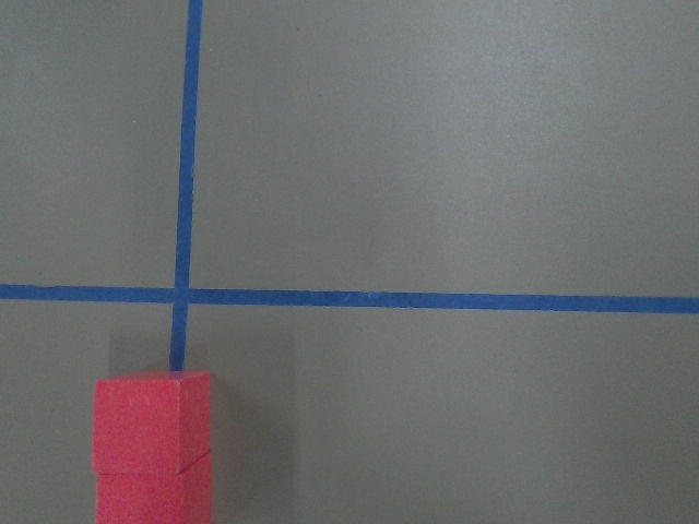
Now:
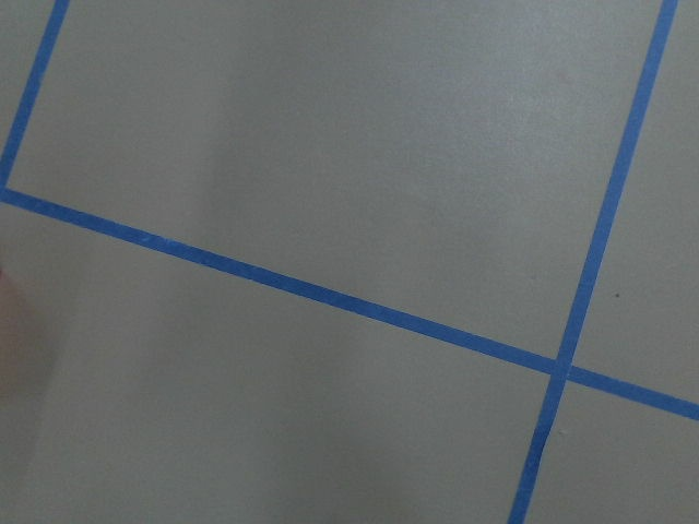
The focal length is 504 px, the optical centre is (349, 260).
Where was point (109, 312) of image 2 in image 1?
[332, 383]
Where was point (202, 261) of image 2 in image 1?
[409, 304]
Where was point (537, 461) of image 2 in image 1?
out of view
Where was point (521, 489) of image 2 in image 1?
out of view
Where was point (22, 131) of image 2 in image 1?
[189, 228]
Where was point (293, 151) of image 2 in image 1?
[465, 169]
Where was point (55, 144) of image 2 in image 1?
[226, 232]
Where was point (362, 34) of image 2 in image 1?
[495, 37]
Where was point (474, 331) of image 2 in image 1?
out of view
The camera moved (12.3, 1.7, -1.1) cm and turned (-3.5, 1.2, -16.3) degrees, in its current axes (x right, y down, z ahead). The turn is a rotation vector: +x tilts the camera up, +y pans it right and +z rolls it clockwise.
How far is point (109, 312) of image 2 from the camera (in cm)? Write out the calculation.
Same point in image 1: (332, 383)
Lens distortion: small
Corrected for the turn = (332, 383) rotated by (3.5, -1.2, 16.3) degrees = (293, 340)
Parallax in x = 293 − 109 = 184 px
Pixels from centre = 293 − 349 = -56 px
Depth = (focal length × move right − pixels from centre × move ahead) ÷ parallax = (504 × 12.3 − (-56) × (-1.1)) ÷ 184 = (6199.2 − 61.6) ÷ 184 = 6137.6 ÷ 184 = 33.4 cm
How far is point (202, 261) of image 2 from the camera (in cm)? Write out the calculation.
Same point in image 1: (409, 304)
Lens distortion: small
Corrected for the turn = (409, 304) rotated by (3.5, -1.2, 16.3) degrees = (388, 287)
Parallax in x = 388 − 202 = 186 px
Pixels from centre = 388 − 349 = 39 px
Depth = (focal length × move right − pixels from centre × move ahead) ÷ parallax = (504 × 12.3 − 39 × (-1.1)) ÷ 186 = (6199.2 − (-42.9)) ÷ 186 = 6242.1 ÷ 186 = 33.6 cm
